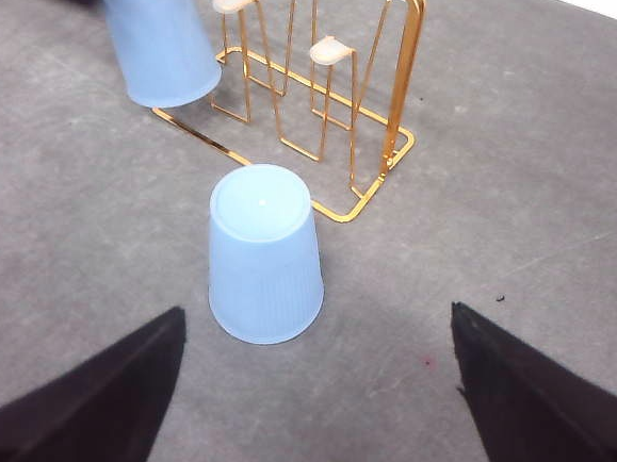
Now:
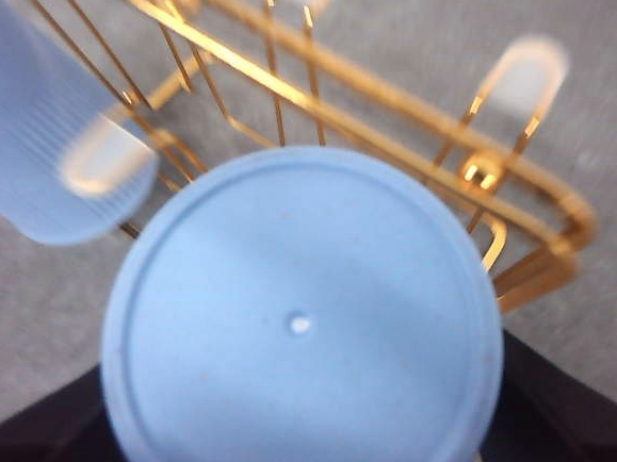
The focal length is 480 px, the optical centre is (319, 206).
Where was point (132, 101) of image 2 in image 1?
hidden
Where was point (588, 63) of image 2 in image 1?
[460, 68]
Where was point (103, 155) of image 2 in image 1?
[229, 0]
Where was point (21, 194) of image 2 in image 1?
[153, 58]
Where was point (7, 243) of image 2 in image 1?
[102, 132]
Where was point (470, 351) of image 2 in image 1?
moved
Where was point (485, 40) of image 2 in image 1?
hidden
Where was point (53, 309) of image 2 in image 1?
[133, 164]
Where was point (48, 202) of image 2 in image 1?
[163, 69]
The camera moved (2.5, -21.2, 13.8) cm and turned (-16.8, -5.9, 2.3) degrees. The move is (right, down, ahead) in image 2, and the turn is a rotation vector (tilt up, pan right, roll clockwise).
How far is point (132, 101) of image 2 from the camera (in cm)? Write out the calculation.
In image 1: hidden, so can't triangulate
Depth by eye ≈ 31.3 cm
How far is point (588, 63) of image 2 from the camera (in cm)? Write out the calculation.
In image 1: (460, 68)
Lens distortion: small
Without the rotation = (460, 68) rotated by (16.8, 5.9, -2.3) degrees = (532, -122)
Disparity in y = -122 − 63 = -185 px
Pixels from centre = -122 − 206 = -328 px
Depth = (focal length × move down − pixels from centre × move ahead) ÷ disparity = (480 × (-21.2) − (-328) × 13.8) ÷ (-185) = (-10176 − (-4526.4)) ÷ (-185) = -5649.6 ÷ (-185) = 30.5 cm
